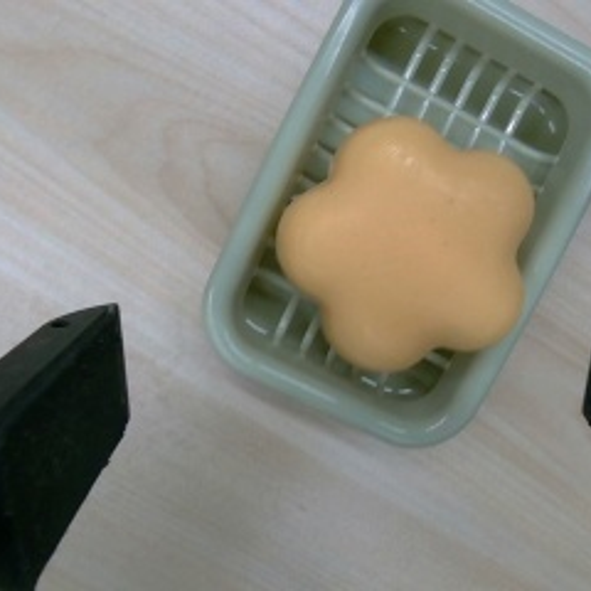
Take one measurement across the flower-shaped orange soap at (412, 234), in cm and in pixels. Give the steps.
Real size ≈ 5.8 cm
Edges: (357, 365), (451, 145)
Size in the image = sqrt((451 - 357)^2 + (365 - 145)^2) = 239 px
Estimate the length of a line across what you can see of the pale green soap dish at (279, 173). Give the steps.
Real size ≈ 8.6 cm
Edges: (277, 138), (550, 275)
Size in the image = sqrt((550 - 277)^2 + (275 - 138)^2) = 305 px
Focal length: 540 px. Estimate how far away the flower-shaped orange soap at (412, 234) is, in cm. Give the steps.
Distance = focal length * real size / size in the image = 540 * 5.8 / 239 = 13.1 cm
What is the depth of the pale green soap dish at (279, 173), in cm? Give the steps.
Distance = focal length * real size / size in the image = 540 * 8.6 / 305 = 15.2 cm
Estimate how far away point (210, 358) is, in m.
0.182
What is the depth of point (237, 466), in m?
0.186
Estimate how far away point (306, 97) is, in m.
0.149
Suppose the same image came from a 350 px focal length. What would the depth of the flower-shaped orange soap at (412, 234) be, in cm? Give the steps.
Distance = focal length * real size / size in the image = 350 * 5.8 / 239 = 8.5 cm
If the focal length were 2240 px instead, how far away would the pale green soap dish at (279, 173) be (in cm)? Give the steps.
Distance = focal length * real size / size in the image = 2240 * 8.6 / 305 = 63.2 cm
